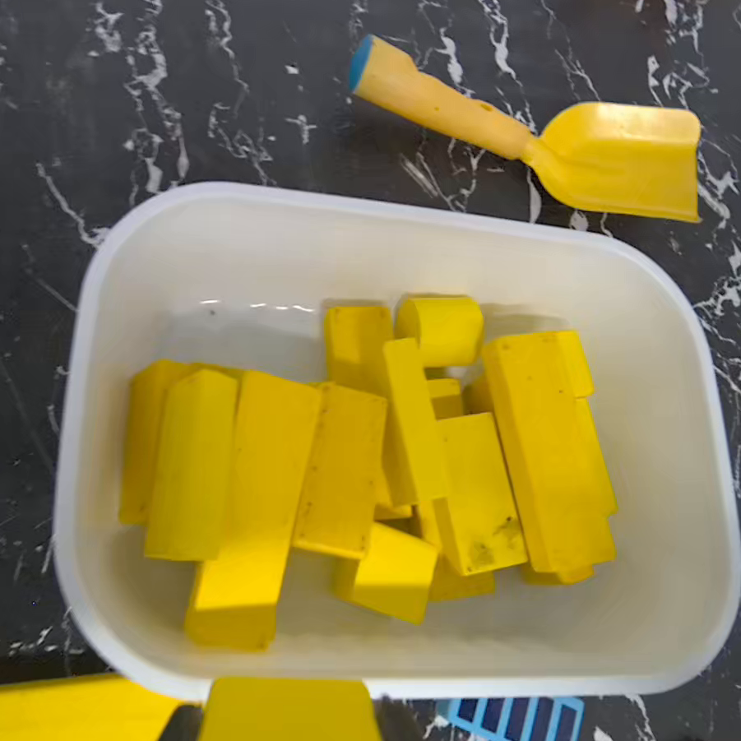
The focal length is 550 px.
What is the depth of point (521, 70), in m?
0.323
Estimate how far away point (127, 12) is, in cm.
28.6
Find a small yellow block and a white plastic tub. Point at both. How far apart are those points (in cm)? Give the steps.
Small yellow block: at (59, 728), depth ≈ 19.9 cm
White plastic tub: at (219, 268), depth ≈ 23.1 cm
Offset across the image ≈ 17.2 cm
Depth offset = 23.1 − 19.9 = 3.2 cm
Straight-line distance = √(offset across the image² + depth offset²) = √(17.2² + 3.2²) = 17.5 cm
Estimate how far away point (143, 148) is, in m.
0.271
